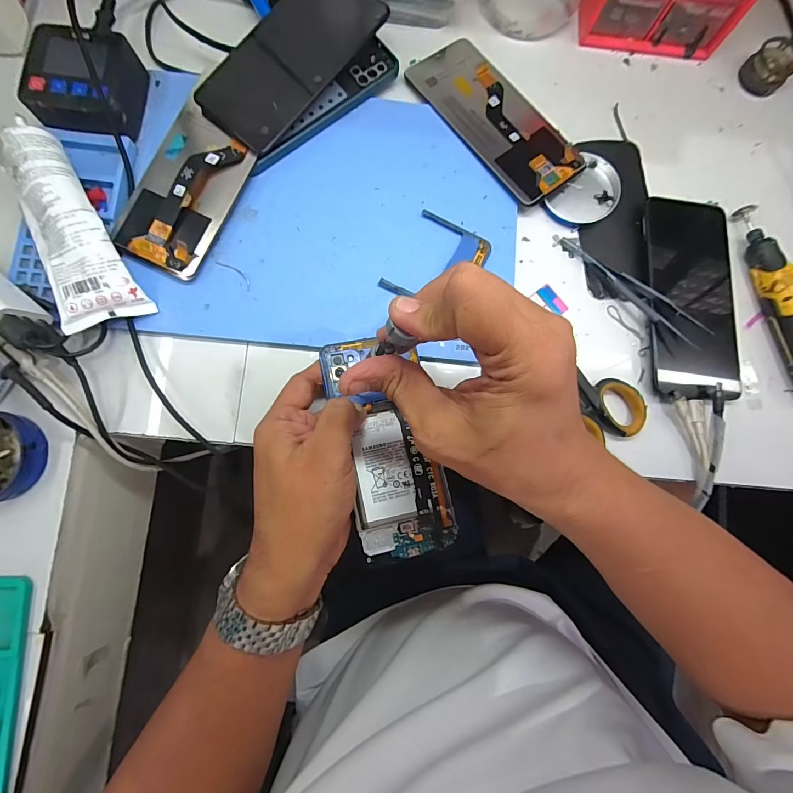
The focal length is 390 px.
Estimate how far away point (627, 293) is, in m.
0.312
